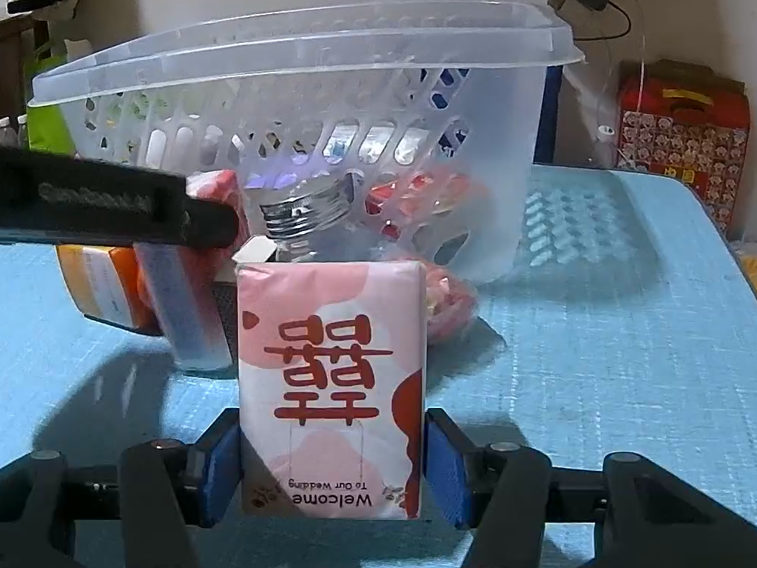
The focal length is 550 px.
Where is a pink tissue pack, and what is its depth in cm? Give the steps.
Position in the image: (334, 381)
Edge pixels: (331, 263), (331, 517)
Size in the image = 517 - 263 = 254 px
Real size ≈ 5.7 cm
Depth = focal length * real size / size in the image = 550 * 5.7 / 254 = 12.3 cm
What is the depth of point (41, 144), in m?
1.06
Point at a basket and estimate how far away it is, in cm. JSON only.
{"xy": [311, 41], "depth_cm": 19.6}
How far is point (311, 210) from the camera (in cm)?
20.5
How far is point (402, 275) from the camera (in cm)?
11.7
